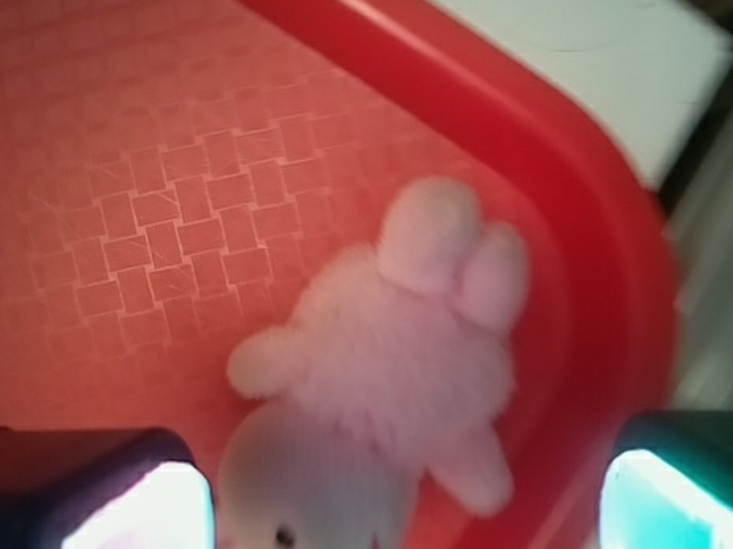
what is the distance from camera to pixel (81, 94) minus the distance to pixel (377, 486)
=> 2.9 cm, approximately.
Report the depth value at the pink bunny located at (385, 412).
=> 8.9 cm.
Camera-to-pixel (550, 174) range?
=> That's 10.5 cm.
Give me the range from the camera to pixel (375, 301).
=> 9.1 cm, roughly.
depth from camera for pixel (18, 162)
=> Roughly 11.6 cm from the viewpoint.
Report the point-to-point distance between the pink bunny located at (385, 412) and pixel (377, 486).
=> Looks like 1.2 cm.
what depth is pixel (262, 27) at
=> The camera is 11.5 cm from pixel (262, 27).
For this image, determine the depth of pixel (497, 170).
=> 11.3 cm or so.
